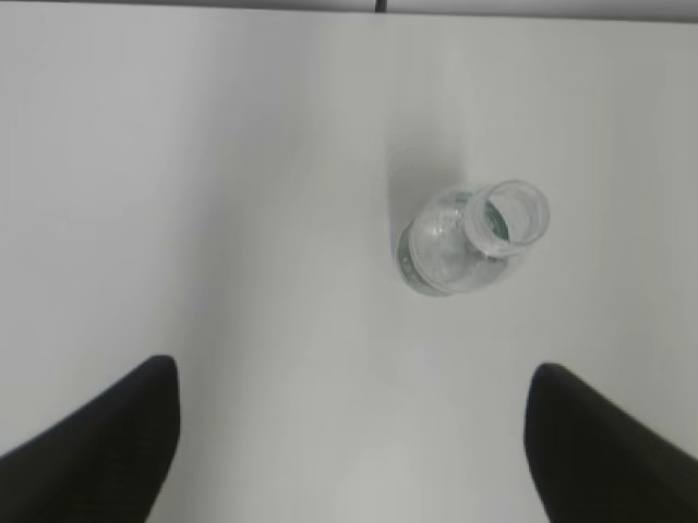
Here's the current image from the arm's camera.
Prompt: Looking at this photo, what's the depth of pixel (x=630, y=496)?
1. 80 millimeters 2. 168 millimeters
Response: 1

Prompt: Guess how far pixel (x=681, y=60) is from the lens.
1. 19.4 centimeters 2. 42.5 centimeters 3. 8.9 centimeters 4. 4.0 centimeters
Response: 2

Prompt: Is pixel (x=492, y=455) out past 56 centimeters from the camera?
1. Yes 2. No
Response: 2

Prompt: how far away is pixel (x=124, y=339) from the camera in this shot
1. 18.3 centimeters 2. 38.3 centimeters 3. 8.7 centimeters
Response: 2

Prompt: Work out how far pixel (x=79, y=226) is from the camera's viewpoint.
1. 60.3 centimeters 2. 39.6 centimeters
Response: 2

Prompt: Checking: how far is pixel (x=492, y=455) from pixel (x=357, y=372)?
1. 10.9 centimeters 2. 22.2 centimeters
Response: 1

